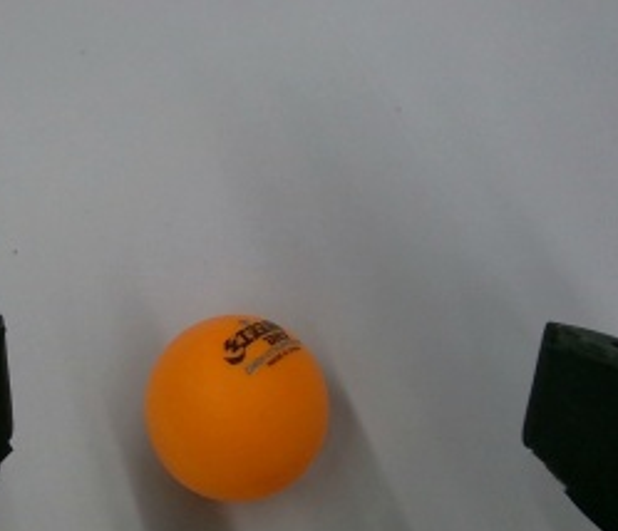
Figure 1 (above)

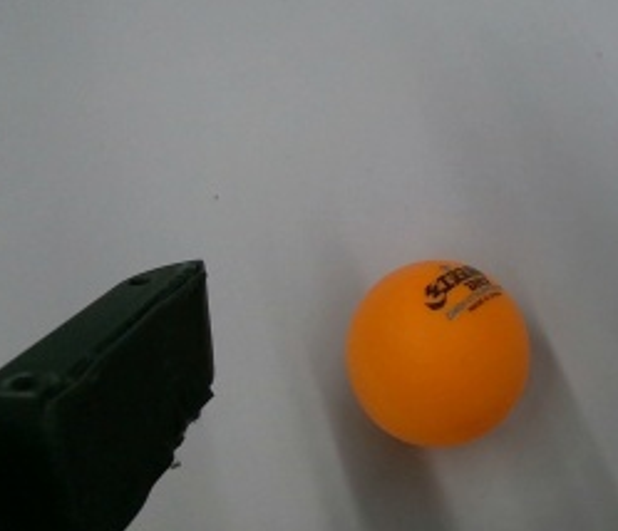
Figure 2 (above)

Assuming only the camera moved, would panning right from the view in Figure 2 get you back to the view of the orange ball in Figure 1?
Yes.
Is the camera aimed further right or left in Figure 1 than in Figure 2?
Right.
